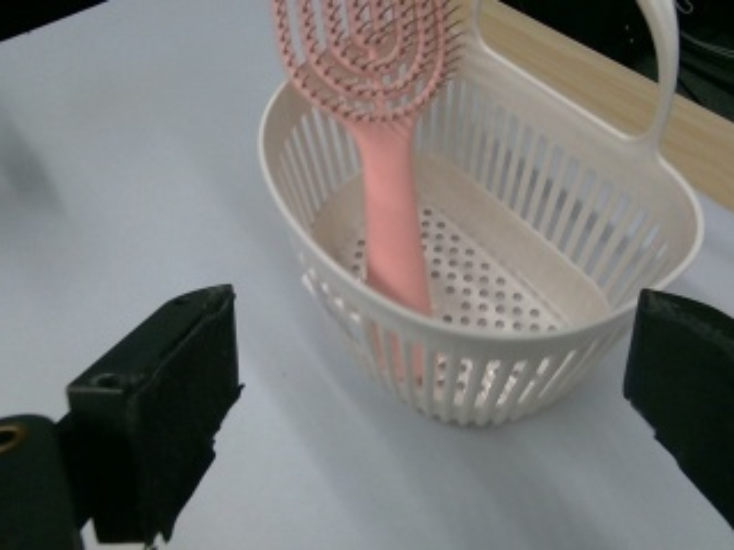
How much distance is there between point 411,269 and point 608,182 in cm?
8.2

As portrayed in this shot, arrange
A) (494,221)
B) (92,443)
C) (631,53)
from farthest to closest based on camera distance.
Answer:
1. (631,53)
2. (494,221)
3. (92,443)

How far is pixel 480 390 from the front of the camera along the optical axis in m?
0.185

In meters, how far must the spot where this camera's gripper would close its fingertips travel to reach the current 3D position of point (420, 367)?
0.076

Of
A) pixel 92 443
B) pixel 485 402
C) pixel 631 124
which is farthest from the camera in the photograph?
pixel 631 124

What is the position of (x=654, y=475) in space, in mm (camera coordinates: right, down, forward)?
(119, 83, 201)

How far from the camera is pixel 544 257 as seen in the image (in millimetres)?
240

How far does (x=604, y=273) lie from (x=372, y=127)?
11.5 centimetres

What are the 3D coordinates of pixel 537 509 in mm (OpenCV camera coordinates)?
(69, 95, 198)

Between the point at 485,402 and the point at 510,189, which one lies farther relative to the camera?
the point at 510,189

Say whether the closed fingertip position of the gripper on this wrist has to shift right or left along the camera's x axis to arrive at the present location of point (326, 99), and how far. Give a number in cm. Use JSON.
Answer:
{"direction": "left", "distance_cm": 2.8}

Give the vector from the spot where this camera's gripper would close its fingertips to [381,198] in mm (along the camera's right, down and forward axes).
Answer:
(-6, -37, 87)

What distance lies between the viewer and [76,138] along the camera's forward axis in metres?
0.355

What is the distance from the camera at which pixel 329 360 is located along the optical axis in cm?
24.3

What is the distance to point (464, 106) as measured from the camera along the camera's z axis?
9.14 inches

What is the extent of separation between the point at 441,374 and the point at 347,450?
0.212 feet

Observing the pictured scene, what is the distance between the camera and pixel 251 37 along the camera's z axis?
0.409m

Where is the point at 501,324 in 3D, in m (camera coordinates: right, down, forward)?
(0.067, 0.024, 0.245)

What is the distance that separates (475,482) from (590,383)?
0.230 ft

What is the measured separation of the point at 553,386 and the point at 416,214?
0.085 m

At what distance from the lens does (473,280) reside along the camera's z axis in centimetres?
25.8

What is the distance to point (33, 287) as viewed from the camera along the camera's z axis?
28.5 centimetres

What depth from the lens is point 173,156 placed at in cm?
33.6

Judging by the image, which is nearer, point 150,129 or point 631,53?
point 150,129

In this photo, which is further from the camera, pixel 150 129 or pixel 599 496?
pixel 150 129

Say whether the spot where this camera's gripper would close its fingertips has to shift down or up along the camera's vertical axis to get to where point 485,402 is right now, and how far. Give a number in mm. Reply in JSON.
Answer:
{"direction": "down", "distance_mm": 42}

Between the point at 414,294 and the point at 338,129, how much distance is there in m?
0.093
